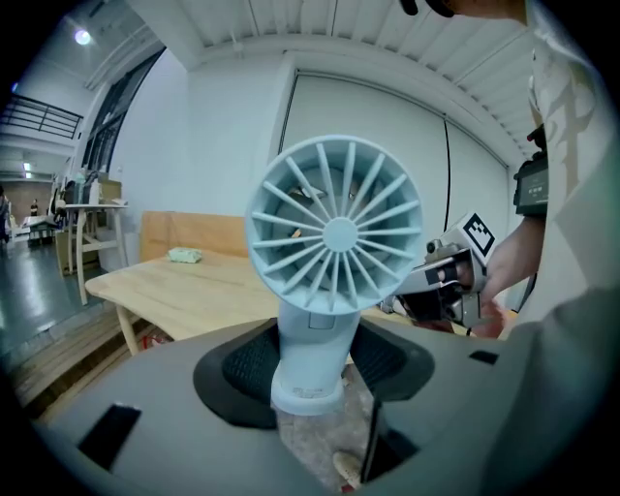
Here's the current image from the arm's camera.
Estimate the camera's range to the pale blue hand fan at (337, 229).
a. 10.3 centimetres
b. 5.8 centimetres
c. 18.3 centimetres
b. 5.8 centimetres
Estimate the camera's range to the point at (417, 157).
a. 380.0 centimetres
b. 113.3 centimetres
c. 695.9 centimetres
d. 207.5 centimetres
b. 113.3 centimetres
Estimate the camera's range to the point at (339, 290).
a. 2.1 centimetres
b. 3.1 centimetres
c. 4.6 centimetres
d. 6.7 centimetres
d. 6.7 centimetres
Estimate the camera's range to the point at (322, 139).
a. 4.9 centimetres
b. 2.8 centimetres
a. 4.9 centimetres
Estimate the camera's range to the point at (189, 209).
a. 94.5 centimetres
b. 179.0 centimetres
a. 94.5 centimetres
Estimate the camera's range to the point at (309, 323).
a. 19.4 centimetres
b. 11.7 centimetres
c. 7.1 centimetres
c. 7.1 centimetres
